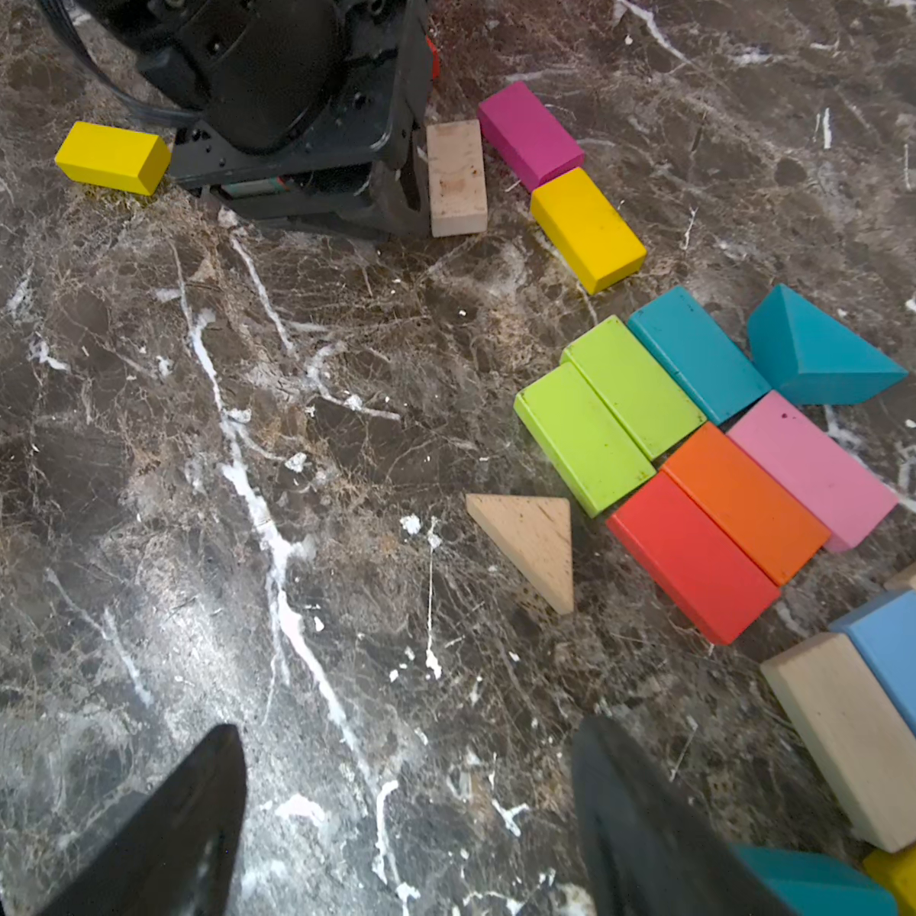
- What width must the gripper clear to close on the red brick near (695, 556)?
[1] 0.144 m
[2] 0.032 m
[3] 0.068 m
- 2
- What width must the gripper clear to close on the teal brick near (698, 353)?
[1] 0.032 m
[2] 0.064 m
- 1
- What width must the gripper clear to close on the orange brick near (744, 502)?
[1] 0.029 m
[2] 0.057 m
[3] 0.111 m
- 1
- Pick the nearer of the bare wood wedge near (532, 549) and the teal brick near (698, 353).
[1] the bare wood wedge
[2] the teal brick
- 1
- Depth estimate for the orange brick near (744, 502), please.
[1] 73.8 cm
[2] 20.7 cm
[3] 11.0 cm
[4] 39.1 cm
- 2
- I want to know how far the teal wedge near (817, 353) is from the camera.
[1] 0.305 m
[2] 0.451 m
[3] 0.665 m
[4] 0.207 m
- 4
